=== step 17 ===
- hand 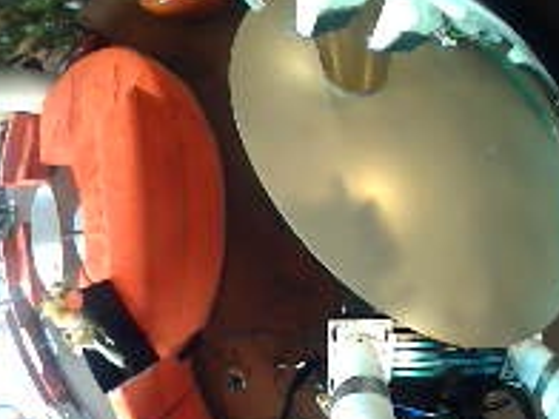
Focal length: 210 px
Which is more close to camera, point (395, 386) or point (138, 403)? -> It looks like point (395, 386) is nearer.
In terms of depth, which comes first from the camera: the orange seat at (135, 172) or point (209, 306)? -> The orange seat at (135, 172) is in front.
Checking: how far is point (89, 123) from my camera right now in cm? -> 102.5 centimeters.
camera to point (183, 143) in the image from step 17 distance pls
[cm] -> Depth: 85.5 centimeters.
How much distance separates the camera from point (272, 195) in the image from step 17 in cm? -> I'd say 36.3 centimeters.
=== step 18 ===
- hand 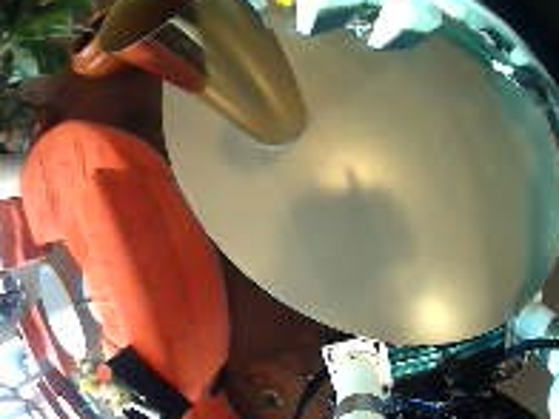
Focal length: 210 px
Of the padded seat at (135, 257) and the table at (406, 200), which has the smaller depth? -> I'd say the table.
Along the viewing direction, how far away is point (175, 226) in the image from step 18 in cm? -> Depth: 89.5 centimeters.
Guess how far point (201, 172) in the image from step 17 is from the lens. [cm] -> Estimated at 92.3 centimeters.
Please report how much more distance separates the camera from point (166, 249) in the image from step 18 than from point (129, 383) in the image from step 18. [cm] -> Roughly 33.0 centimeters.
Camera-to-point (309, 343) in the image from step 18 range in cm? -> The camera is 101.0 centimeters from point (309, 343) in the image from step 18.
